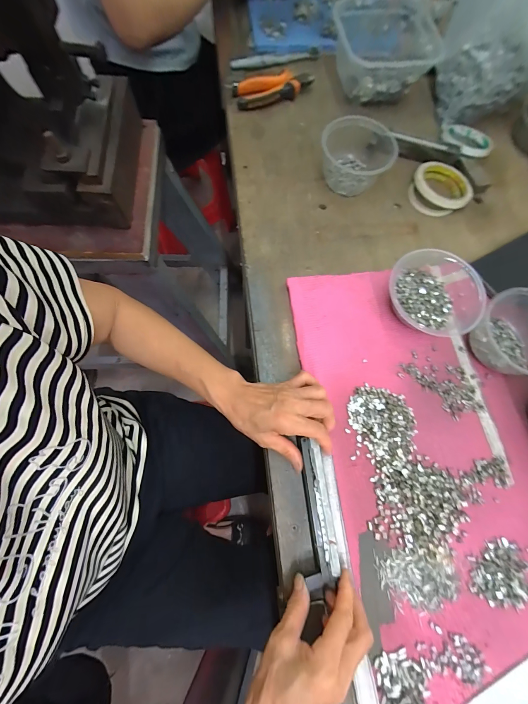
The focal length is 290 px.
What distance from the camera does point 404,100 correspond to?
0.544 m

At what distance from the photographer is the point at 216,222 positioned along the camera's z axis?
1169mm

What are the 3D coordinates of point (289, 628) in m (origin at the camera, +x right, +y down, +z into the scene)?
(0.024, 0.260, 0.270)

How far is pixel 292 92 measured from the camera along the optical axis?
515mm

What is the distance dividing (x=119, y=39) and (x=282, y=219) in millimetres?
553

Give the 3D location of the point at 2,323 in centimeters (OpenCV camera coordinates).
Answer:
(-18.8, -2.0, 20.5)

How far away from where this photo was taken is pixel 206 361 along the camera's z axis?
0.366 m

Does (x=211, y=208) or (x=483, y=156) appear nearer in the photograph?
(x=483, y=156)

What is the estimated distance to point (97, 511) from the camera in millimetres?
286

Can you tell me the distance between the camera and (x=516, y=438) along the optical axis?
0.375 meters

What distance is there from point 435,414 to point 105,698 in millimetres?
743

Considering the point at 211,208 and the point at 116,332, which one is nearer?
the point at 116,332

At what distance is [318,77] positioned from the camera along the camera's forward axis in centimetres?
53.7

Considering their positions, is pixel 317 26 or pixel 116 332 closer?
pixel 116 332

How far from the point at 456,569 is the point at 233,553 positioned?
0.328 m

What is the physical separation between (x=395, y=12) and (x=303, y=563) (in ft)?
3.160

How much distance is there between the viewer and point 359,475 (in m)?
0.352

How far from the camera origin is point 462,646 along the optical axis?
0.306m

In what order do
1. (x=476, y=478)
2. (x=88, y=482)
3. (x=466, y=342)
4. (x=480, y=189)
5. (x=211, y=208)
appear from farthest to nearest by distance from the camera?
(x=211, y=208) > (x=480, y=189) > (x=466, y=342) > (x=476, y=478) > (x=88, y=482)

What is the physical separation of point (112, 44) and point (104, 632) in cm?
106.8

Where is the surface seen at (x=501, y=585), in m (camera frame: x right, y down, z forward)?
(0.263, 0.258, 0.318)

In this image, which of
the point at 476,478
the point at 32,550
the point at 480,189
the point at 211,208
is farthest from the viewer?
the point at 211,208

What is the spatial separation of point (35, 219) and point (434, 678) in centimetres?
79.3
